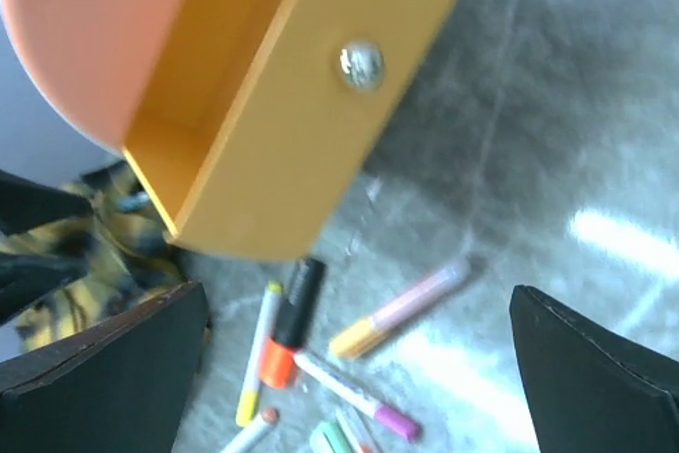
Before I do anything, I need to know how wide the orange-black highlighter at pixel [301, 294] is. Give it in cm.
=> Probably around 2.7 cm.
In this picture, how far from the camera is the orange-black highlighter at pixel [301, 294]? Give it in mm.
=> The depth is 422 mm.
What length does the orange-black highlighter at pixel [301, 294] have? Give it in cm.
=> I'd put the orange-black highlighter at pixel [301, 294] at 10.7 cm.
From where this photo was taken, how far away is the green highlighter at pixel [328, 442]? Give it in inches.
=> Looks like 14.8 in.
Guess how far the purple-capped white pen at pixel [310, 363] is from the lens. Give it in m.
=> It's about 0.408 m away.
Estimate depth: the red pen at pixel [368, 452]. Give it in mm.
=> Somewhere near 367 mm.
